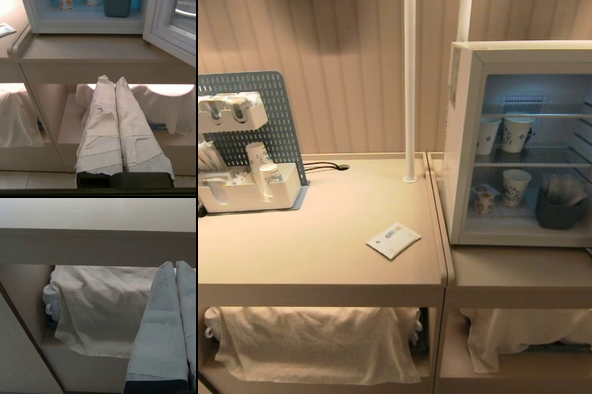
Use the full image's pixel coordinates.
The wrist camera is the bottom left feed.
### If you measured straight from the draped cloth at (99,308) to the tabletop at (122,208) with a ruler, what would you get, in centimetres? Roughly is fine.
40 centimetres

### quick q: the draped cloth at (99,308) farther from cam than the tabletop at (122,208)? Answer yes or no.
yes

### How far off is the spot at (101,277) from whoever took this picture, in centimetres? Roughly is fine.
88 centimetres

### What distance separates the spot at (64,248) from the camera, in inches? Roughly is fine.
23 inches

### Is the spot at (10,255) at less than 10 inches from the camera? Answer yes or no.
no

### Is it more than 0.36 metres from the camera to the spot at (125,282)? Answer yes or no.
yes

